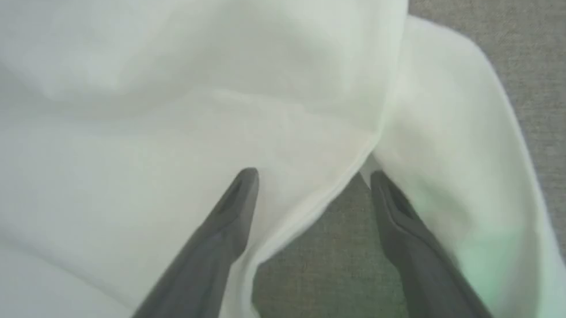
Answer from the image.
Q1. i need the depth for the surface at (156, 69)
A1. Approximately 13.4 centimetres.

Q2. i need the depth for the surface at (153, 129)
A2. Approximately 13.1 centimetres.

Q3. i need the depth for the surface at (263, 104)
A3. Approximately 12.3 centimetres.

